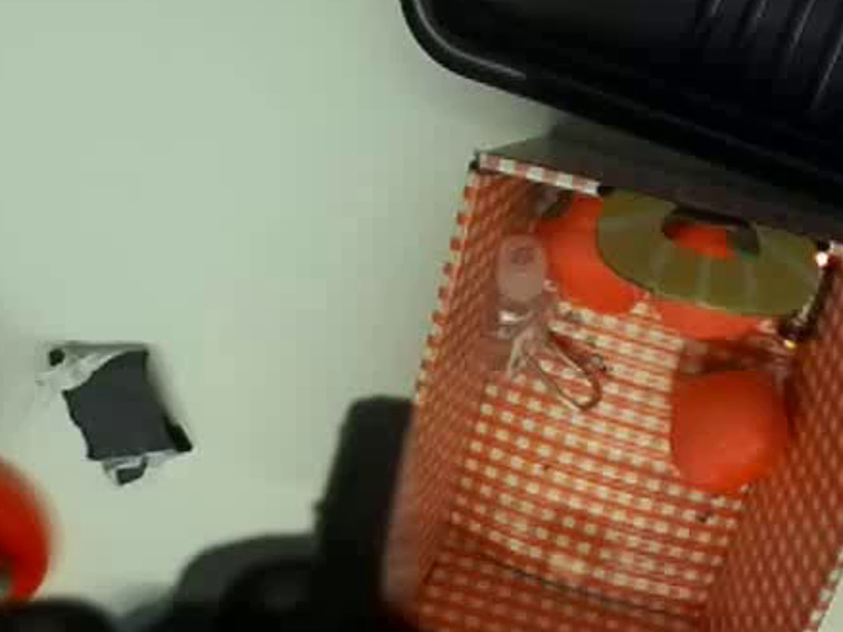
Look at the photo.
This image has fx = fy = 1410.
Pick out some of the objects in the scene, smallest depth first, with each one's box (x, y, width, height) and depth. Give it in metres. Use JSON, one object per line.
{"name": "red toy fruit", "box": [651, 223, 109, 119], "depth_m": 0.493}
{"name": "orange ball", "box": [536, 192, 107, 123], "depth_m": 0.565}
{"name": "orange ball", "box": [670, 369, 121, 125], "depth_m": 0.586}

